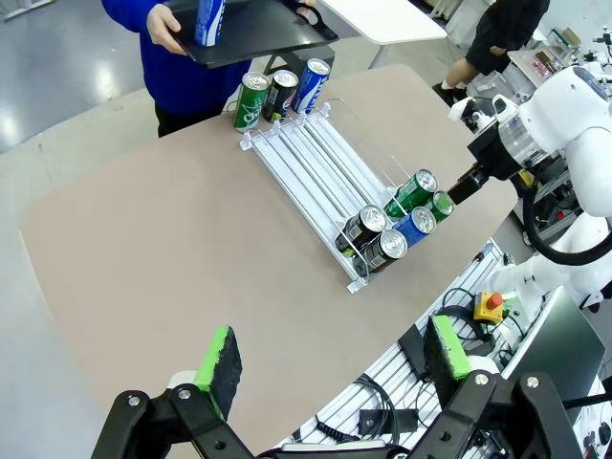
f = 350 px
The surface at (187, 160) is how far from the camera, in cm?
About 64.3 cm from the camera.
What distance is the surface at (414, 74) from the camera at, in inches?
40.9 in or so.
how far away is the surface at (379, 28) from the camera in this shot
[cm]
I'd estimate 113.1 cm.
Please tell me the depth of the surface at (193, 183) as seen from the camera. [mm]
629 mm.
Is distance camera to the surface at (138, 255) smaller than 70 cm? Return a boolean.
true
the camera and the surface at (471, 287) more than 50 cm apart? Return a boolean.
true
